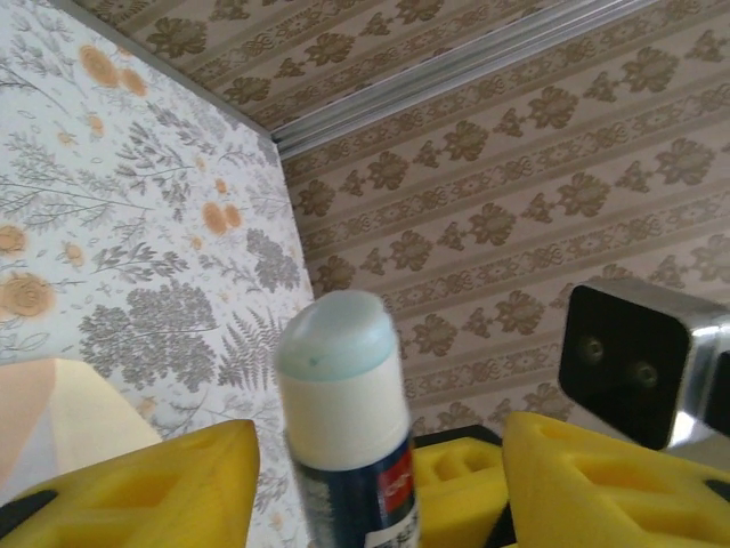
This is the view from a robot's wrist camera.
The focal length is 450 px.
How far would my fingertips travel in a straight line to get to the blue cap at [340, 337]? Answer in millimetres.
31 mm.

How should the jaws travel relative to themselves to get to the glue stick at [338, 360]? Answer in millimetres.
Left by 7 mm / up by 27 mm / back by 9 mm.

